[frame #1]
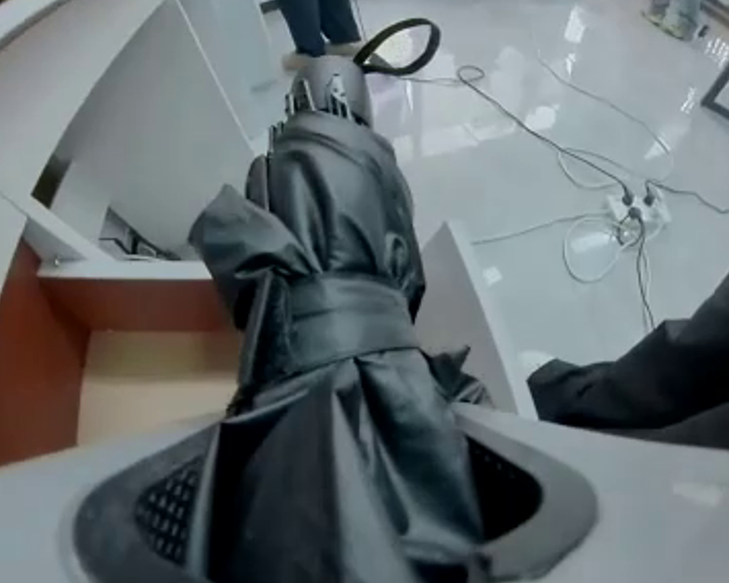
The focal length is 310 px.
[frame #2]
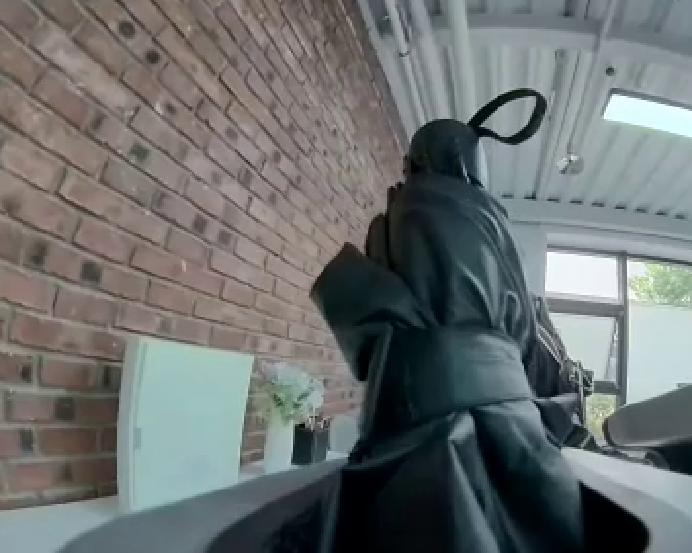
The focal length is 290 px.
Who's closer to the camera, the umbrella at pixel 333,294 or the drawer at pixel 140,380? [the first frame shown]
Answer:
The umbrella sits closer.
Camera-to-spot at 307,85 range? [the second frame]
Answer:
Close to 95.9 centimetres.
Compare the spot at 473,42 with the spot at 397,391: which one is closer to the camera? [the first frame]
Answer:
Closer: the spot at 397,391
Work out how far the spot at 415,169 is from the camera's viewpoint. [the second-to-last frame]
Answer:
Looks like 92.0 centimetres.
